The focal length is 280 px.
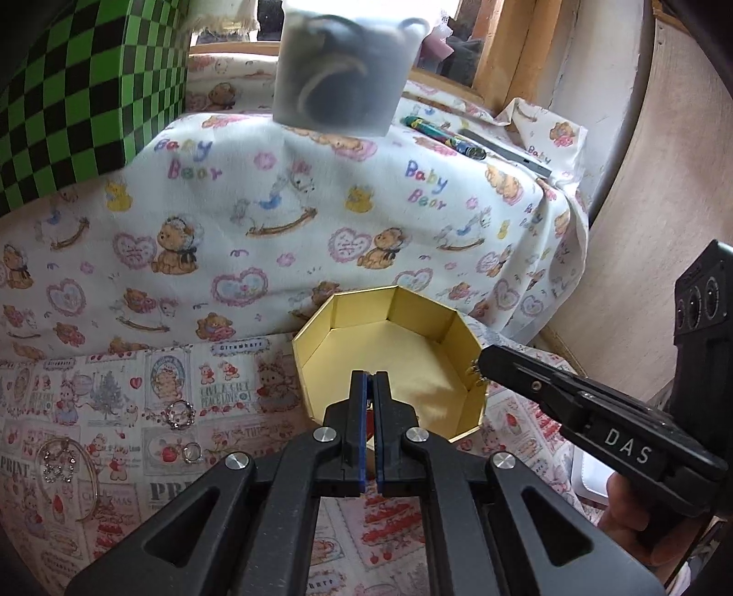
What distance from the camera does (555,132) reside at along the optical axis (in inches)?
8.61

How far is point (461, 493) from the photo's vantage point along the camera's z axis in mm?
53

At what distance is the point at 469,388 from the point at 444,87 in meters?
0.310

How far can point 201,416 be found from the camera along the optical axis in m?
0.147

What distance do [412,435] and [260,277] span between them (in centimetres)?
13.0

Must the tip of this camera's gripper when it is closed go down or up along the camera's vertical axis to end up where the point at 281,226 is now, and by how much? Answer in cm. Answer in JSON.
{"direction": "up", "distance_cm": 7.9}

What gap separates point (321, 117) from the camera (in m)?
0.125

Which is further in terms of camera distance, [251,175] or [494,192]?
[494,192]

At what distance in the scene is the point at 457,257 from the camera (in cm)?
21.5

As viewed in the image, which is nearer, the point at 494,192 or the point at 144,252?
the point at 144,252

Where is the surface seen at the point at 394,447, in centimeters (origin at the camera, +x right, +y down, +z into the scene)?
(0.9, 4.1, 7.5)

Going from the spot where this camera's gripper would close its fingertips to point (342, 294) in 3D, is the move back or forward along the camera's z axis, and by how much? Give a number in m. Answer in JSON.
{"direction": "forward", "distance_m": 0.062}

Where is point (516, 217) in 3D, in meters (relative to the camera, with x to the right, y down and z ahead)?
(0.128, -0.075, 0.205)

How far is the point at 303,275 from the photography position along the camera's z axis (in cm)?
17.8

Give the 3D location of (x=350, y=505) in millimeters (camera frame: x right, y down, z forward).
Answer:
(-8, 113, 131)

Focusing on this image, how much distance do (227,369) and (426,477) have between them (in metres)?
0.156

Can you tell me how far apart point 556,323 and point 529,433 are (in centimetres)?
18.4

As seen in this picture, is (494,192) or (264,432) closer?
(264,432)

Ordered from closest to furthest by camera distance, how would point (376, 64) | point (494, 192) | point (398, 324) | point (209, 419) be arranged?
point (376, 64), point (209, 419), point (494, 192), point (398, 324)

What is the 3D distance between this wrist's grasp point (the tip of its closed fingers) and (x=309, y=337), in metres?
0.063

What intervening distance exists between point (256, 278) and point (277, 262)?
17 millimetres

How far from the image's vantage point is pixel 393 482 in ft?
0.211

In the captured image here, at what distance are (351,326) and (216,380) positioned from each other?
11.1 centimetres

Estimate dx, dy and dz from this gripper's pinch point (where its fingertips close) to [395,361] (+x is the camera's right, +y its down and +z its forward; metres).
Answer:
(0.023, 0.007, 0.077)

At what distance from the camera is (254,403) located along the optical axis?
0.164 meters

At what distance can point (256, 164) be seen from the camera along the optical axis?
0.115 meters

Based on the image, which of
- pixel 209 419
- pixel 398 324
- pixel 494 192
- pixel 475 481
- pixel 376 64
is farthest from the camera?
pixel 398 324
